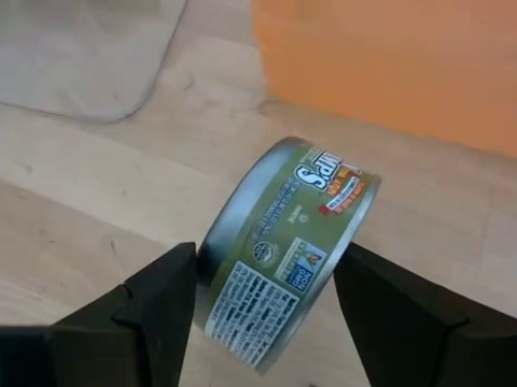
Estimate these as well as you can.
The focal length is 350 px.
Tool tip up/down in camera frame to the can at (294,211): up
